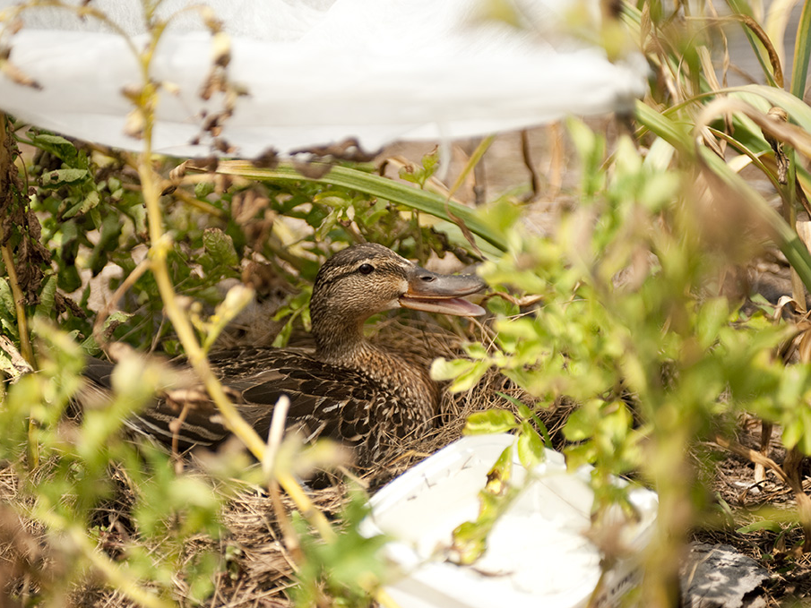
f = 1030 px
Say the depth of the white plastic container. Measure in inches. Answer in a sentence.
From the look of it, the white plastic container is 25.0 inches from the camera.

